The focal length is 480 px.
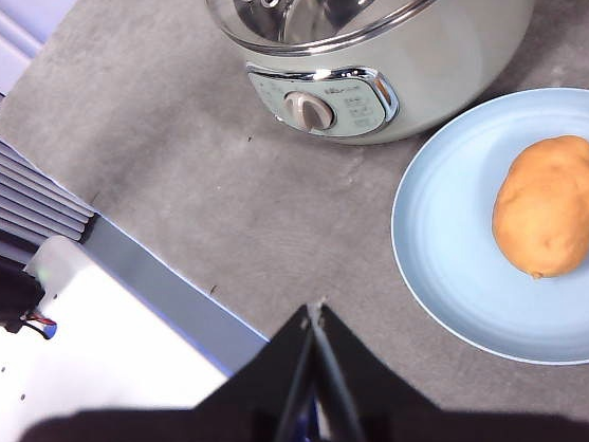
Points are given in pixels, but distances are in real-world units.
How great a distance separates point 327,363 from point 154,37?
0.640m

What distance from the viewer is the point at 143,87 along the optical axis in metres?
0.614

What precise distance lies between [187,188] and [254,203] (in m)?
0.089

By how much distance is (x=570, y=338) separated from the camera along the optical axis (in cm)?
29.6

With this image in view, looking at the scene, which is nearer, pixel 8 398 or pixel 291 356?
pixel 291 356

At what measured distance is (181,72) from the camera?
1.943 ft

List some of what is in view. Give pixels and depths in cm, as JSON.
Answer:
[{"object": "potato", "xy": [549, 204], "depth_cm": 28.3}, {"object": "plate", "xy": [443, 258], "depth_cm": 35.6}, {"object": "steamer", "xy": [464, 69], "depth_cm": 34.0}]

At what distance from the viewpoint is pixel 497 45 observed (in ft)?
1.125

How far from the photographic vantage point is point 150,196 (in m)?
0.530

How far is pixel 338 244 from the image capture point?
404 mm

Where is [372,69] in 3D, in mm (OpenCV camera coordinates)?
(53, -102, 320)

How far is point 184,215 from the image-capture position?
0.497 meters

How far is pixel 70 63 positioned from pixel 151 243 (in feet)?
1.233

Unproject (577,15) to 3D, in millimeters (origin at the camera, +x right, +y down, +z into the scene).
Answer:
(235, -171, 390)

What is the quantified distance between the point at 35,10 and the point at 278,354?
4.905 feet

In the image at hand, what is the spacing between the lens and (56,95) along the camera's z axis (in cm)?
69.6

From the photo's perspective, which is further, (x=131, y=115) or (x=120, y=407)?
(x=131, y=115)
